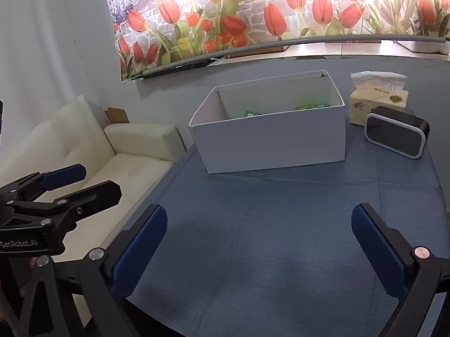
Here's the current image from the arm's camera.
Where is the box at 284,137 relative to the tissue pack at 377,89 in the image, left or right?
Answer: left
Is the box at 284,137 narrow enough for the robot's fingers, which open to 400 mm? (Y/N)
Answer: Y
